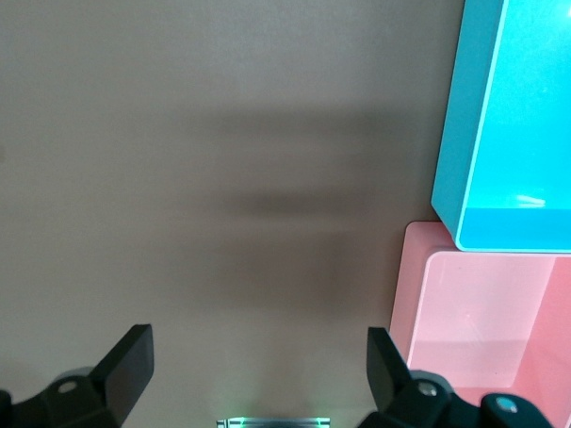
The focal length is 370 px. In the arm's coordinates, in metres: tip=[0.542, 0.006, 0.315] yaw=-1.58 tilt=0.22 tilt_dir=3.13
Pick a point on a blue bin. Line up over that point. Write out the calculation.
Blue bin: at (510, 192)
Spot straight below the gripper: (276, 167)
Offset right in the image ≈ 0.308 m
Offset up in the image ≈ -0.038 m
Image right, in the arm's axes = (cos(yaw), sin(yaw)) = (cos(-1.58), sin(-1.58)) = (-0.009, -1.000)
Image up, in the arm's axes = (-sin(yaw), cos(yaw)) = (1.000, -0.009)
Move = offset right × image right + offset up × image up = 0.308 × (-0.009, -1.000) + (-0.038) × (1.000, -0.009) = (-0.041, -0.308) m
New position = tip + move = (0.542, 0.006) + (-0.041, -0.308) = (0.501, -0.302) m
Length of the move = √((-0.041)² + (-0.308)²) = 0.311 m
Lined up to begin with (within 0.02 m)? 0.311 ≥ 0.02, so no
